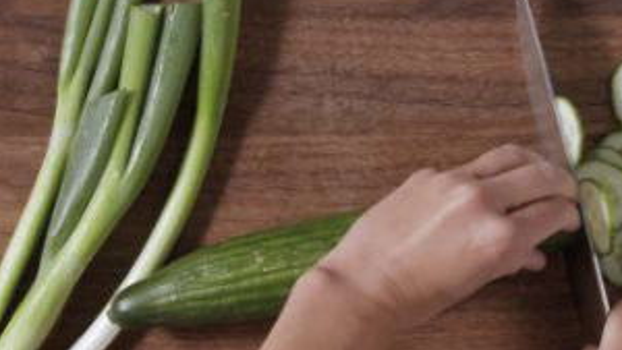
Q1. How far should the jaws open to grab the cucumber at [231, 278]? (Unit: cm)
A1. about 3.9cm

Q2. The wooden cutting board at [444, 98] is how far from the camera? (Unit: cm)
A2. about 110.3cm

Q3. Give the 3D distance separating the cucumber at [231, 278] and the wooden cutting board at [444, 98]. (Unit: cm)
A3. about 14.5cm

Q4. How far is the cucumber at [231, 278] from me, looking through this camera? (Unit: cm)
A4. about 105.4cm

